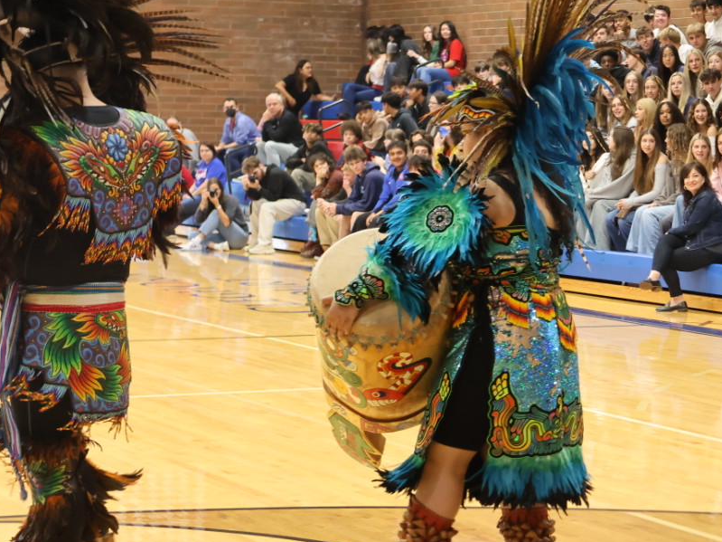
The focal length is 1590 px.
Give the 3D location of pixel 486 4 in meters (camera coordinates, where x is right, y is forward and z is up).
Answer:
(1.67, 21.03, 3.53)

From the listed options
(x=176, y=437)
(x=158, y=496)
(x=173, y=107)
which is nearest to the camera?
(x=158, y=496)

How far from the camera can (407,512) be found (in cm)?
467

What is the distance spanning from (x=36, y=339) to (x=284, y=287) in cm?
978

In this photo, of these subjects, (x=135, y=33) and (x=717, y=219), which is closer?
(x=135, y=33)

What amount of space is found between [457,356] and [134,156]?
108cm

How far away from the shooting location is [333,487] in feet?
20.9

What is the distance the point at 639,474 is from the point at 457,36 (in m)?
14.9

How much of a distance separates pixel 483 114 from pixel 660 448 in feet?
9.63

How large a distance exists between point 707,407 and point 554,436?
12.7 ft

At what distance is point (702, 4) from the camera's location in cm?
1648

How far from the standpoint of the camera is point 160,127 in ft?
15.0

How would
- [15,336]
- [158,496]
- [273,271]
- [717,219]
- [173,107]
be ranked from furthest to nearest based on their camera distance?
[173,107] → [273,271] → [717,219] → [158,496] → [15,336]

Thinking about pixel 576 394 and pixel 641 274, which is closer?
pixel 576 394

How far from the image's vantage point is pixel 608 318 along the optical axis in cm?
1197

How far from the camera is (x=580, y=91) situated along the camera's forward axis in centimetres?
467

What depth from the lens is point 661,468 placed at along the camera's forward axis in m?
6.73

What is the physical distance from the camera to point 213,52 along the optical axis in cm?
2235

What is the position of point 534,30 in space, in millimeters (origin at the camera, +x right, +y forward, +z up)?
(509, 4645, 705)

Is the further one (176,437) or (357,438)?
(176,437)

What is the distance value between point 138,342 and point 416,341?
6123 mm

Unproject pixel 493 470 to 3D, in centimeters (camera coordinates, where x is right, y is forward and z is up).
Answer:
(38, 455, -57)

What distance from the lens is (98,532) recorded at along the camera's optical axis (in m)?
4.54
